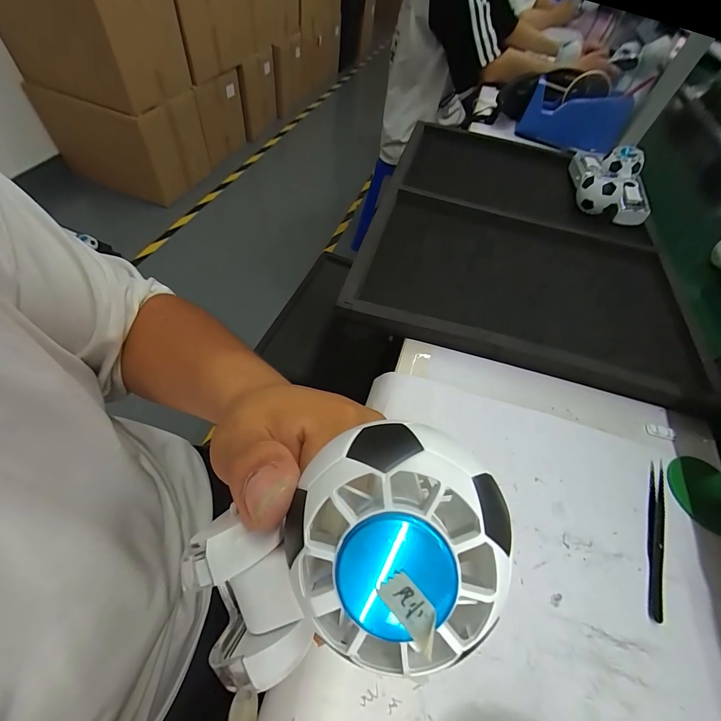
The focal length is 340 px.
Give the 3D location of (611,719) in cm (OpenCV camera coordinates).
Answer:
(16.1, 23.1, 21.6)

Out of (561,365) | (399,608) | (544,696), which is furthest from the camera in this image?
(561,365)

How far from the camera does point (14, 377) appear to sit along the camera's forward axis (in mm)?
183

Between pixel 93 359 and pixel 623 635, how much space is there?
45.3 cm

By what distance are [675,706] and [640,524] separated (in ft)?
0.381

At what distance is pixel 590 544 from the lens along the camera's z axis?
0.275m

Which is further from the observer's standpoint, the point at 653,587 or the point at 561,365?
the point at 561,365

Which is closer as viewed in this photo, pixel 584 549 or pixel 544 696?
pixel 544 696

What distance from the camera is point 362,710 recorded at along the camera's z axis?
20.9 centimetres

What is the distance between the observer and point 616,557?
272mm

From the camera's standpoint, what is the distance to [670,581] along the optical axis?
266 mm

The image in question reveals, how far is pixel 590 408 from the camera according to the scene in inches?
14.03

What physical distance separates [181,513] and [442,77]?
163.9cm

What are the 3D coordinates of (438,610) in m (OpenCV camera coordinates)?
(0.017, 0.055, 0.074)

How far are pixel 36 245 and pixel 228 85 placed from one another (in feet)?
6.181

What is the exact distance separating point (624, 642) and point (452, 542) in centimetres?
28.5

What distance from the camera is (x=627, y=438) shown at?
341 mm

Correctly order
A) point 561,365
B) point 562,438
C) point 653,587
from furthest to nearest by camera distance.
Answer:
point 561,365, point 562,438, point 653,587

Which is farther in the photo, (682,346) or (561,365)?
(682,346)

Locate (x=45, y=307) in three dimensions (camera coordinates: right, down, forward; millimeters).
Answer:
(-213, -36, 228)

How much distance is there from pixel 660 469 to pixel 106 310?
1.650ft

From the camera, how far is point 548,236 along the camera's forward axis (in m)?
0.517

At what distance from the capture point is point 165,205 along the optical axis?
1592 mm
